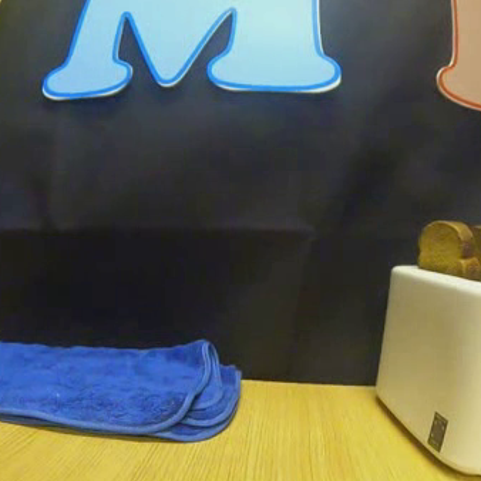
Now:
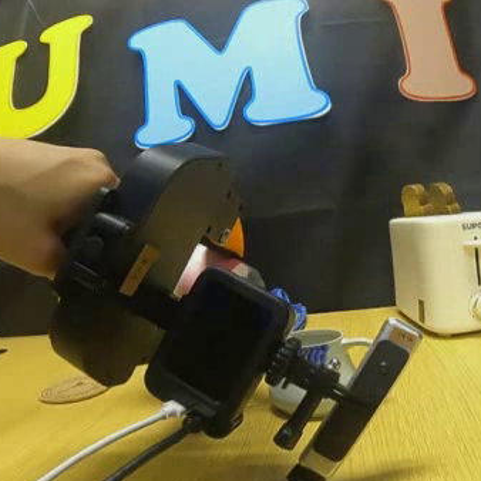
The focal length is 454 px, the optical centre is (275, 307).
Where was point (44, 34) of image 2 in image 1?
out of view
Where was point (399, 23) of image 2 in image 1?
[452, 0]
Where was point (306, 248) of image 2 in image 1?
[259, 285]
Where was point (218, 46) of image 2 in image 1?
out of view
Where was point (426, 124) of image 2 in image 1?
[455, 135]
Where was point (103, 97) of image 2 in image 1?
[24, 25]
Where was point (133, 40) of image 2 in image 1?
out of view
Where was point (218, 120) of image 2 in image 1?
[168, 72]
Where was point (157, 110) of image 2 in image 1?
[85, 47]
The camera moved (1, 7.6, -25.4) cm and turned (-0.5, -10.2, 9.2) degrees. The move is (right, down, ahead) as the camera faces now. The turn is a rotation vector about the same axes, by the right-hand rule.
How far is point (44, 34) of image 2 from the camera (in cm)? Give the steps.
Same point in image 1: out of view, so can't triangulate
Depth ≈ 69.4 cm
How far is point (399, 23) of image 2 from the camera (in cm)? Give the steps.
Same point in image 1: (452, 0)
Lens distortion: too large to triangulate
Depth ≈ 66.1 cm
